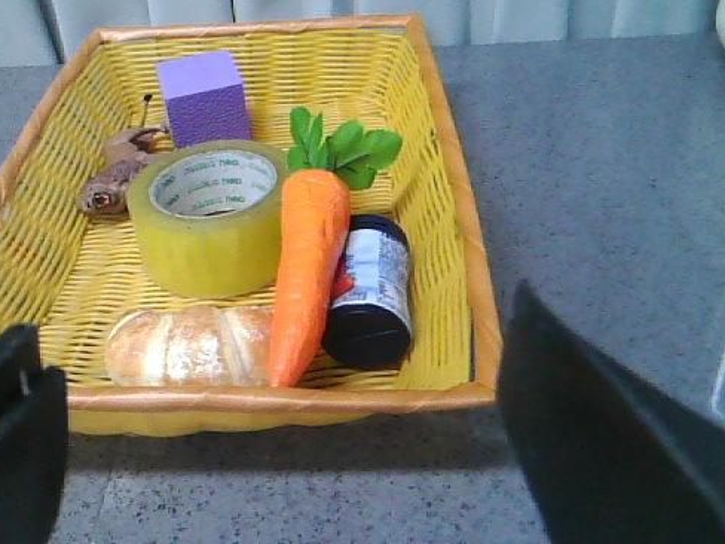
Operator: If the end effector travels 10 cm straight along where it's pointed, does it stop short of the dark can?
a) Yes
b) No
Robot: a)
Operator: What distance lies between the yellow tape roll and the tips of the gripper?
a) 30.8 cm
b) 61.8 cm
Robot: a)
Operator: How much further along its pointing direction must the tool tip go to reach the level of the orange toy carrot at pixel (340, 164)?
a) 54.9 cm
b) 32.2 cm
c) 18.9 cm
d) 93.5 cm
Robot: b)
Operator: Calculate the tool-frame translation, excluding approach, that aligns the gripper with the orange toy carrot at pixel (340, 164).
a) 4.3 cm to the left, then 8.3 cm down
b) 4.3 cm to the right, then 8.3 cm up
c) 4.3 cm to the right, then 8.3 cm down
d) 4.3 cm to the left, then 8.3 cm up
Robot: c)
